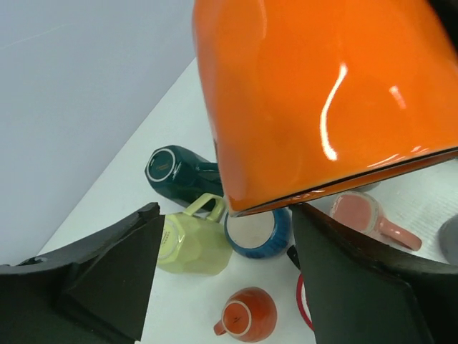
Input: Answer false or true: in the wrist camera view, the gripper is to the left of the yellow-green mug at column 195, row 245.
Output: False
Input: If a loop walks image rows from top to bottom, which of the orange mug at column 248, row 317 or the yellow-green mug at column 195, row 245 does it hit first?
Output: The yellow-green mug
